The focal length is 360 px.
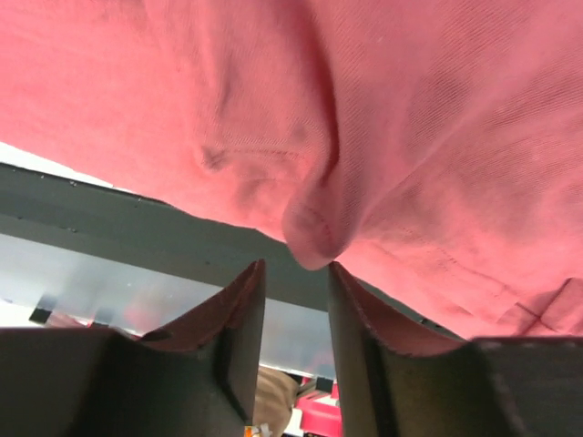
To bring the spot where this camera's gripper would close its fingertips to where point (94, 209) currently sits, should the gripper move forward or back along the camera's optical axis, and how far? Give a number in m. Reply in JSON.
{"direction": "forward", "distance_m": 0.069}

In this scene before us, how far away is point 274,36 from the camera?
8.0 cm

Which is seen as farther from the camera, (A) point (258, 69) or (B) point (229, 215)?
(B) point (229, 215)

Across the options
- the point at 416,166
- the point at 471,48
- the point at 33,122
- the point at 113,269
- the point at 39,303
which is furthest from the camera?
the point at 39,303

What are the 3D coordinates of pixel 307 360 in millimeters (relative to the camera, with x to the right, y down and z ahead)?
(12, 198, 517)

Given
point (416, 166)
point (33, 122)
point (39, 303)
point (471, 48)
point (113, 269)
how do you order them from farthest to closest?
point (39, 303) → point (113, 269) → point (33, 122) → point (416, 166) → point (471, 48)

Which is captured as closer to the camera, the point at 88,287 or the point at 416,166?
the point at 416,166

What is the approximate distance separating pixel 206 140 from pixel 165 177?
0.05 meters

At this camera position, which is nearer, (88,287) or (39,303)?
(88,287)

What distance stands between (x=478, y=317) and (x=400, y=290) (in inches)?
1.76

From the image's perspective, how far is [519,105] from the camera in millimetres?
93

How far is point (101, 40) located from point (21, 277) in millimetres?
451

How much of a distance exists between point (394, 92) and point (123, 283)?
0.34m

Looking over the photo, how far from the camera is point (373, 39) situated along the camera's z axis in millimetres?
78

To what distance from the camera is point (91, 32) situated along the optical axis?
0.333 feet

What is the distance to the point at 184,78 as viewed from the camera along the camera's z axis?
3.62 inches

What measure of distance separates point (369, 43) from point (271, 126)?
0.112ft

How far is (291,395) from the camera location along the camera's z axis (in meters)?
0.90

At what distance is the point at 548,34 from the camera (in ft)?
0.25

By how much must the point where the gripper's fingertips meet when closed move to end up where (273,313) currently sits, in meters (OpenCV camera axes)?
(-0.022, 0.065, 0.184)

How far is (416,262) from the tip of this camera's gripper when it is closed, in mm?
55

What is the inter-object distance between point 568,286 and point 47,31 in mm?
220

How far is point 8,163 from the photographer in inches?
7.69

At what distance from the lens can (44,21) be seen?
10.2 centimetres

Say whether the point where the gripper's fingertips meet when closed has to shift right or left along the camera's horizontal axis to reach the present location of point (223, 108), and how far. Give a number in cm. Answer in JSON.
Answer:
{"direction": "left", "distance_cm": 1.9}

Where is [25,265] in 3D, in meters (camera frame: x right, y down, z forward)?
(-0.289, 0.044, 0.375)

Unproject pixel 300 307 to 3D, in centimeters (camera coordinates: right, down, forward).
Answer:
(0.1, 6.9, 29.8)
